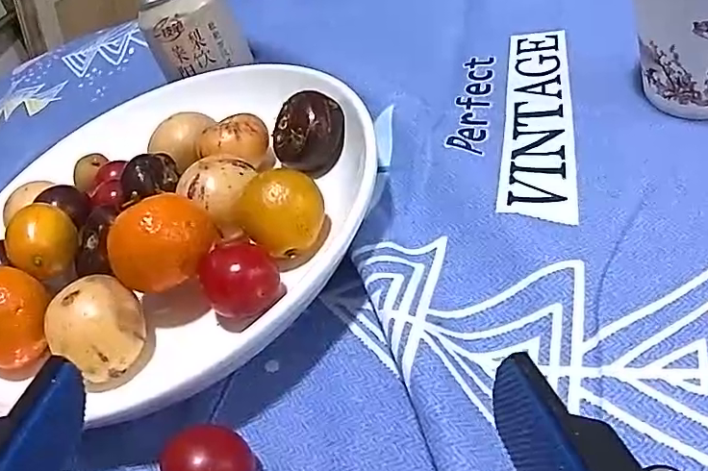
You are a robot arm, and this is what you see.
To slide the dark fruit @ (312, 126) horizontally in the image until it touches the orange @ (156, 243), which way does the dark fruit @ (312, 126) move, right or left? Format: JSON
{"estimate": "left"}
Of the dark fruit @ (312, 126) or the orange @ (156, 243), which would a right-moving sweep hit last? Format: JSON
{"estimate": "the dark fruit"}
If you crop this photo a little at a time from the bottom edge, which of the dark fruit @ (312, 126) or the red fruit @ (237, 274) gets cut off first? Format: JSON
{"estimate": "the red fruit"}
